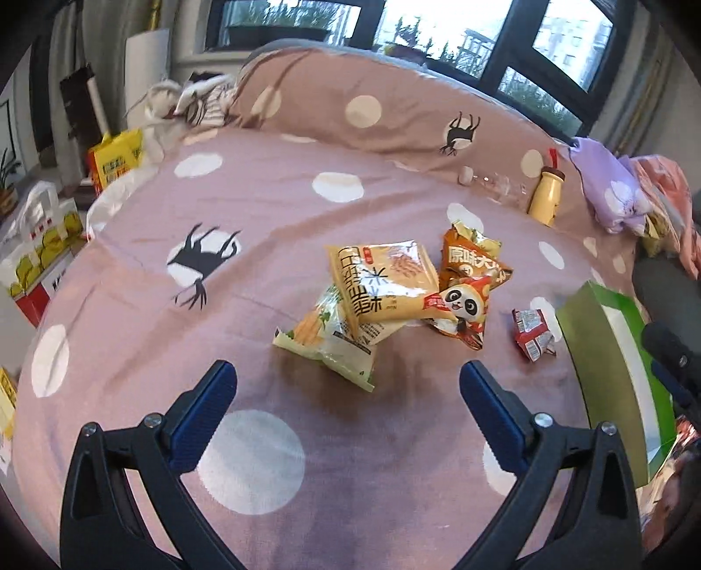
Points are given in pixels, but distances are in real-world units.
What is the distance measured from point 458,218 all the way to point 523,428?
355mm

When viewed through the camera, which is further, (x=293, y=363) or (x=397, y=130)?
(x=397, y=130)

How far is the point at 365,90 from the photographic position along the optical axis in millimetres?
417

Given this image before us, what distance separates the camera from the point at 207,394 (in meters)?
0.081

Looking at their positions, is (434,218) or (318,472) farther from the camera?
(434,218)

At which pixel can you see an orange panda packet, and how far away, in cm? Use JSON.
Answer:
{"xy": [469, 289], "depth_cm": 20.5}

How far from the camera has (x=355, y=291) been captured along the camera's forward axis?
18.3 centimetres

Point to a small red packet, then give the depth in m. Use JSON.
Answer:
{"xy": [532, 335], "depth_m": 0.236}

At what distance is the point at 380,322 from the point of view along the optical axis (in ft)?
0.604

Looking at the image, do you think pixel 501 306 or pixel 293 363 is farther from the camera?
pixel 501 306

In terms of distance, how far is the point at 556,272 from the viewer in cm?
36.4

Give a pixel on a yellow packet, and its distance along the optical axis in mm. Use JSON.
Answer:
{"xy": [383, 280], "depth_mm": 190}

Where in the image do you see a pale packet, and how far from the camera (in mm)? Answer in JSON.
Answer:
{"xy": [332, 342], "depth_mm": 175}

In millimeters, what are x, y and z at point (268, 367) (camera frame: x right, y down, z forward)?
(-58, 56, 177)

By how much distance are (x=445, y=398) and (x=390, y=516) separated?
10.2 centimetres

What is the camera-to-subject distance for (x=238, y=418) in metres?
0.148

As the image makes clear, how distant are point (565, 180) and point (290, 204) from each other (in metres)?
0.641

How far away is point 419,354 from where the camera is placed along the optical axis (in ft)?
0.702

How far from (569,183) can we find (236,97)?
0.787 m

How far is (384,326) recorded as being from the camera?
0.679ft

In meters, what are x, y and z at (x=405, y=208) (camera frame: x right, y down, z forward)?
(0.072, -0.105, 0.343)
